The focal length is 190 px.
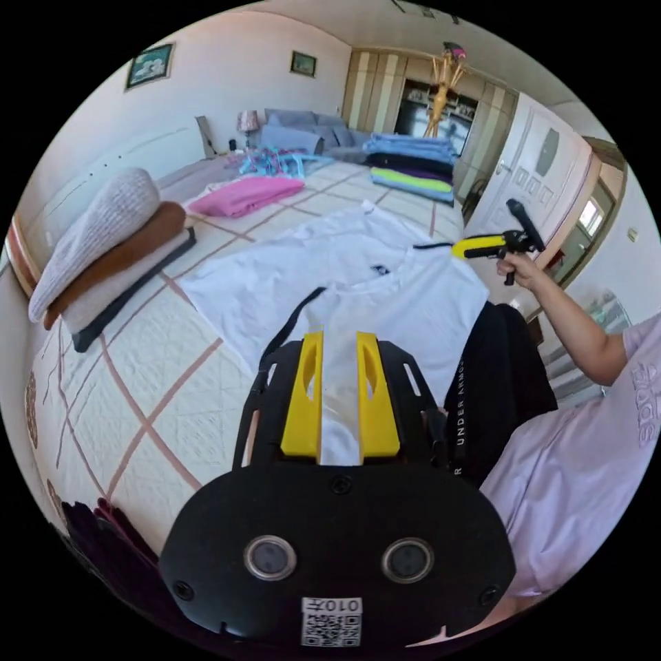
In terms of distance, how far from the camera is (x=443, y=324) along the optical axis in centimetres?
28.9

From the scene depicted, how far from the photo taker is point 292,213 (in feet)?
1.43

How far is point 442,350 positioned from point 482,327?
0.609 ft

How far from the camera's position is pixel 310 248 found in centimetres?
35.2

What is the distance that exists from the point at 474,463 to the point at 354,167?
1287mm

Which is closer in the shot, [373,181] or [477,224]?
[373,181]

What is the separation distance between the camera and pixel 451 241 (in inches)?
18.71

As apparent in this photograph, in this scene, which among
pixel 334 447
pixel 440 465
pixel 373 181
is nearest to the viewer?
pixel 440 465

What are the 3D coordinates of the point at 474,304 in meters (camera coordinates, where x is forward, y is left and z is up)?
(0.337, -0.300, 0.067)

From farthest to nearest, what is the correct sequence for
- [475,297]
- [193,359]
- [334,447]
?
[475,297]
[193,359]
[334,447]

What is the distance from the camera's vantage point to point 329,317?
0.26 metres

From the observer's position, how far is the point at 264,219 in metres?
0.41

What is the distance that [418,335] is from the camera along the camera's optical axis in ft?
0.87

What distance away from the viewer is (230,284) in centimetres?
28.8

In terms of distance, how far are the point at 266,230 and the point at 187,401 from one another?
0.38 meters

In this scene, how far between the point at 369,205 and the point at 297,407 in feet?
2.03

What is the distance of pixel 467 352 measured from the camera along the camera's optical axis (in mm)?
344

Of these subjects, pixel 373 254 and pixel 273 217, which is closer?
pixel 373 254

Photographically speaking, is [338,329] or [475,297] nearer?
[338,329]

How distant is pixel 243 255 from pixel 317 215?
227 millimetres

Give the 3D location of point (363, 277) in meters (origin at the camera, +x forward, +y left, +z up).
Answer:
(0.313, -0.052, 0.099)

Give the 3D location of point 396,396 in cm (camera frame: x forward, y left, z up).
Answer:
(7.9, -2.8, -2.6)

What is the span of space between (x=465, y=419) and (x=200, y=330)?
0.45 m
